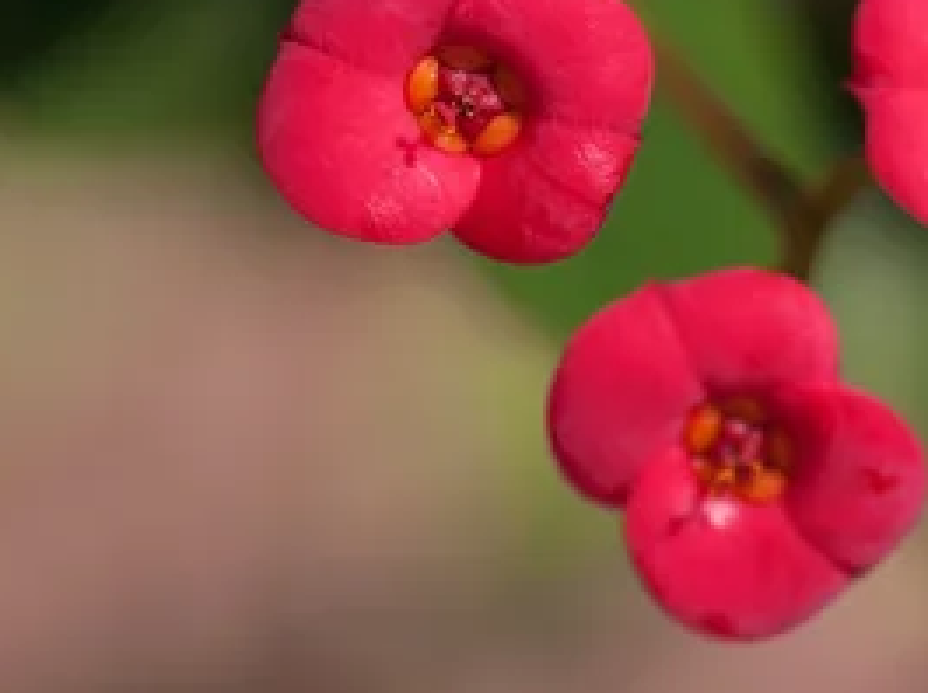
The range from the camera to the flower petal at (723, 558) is 11.6 cm.
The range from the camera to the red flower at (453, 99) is 11.1 cm.
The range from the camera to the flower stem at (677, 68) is 12.7 cm.
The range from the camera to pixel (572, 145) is 10.9 cm.
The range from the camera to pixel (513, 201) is 11.0 cm.
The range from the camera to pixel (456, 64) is 11.2 cm.
